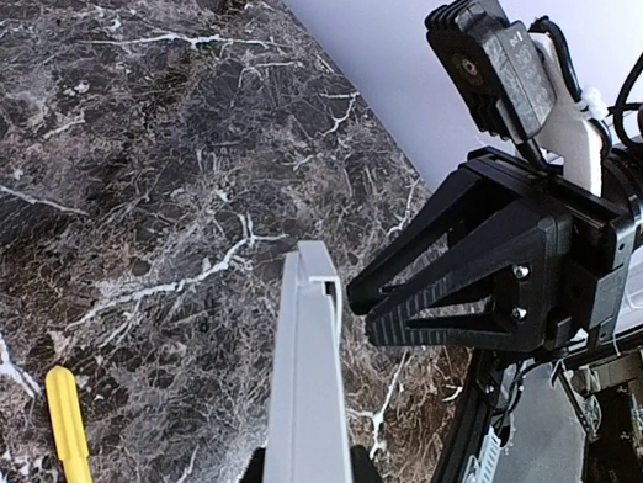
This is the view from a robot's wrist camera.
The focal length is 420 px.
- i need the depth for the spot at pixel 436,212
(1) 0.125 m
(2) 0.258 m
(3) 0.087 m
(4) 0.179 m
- 4
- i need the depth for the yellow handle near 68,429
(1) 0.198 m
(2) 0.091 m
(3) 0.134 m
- 1
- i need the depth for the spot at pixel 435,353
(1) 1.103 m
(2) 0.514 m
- 2
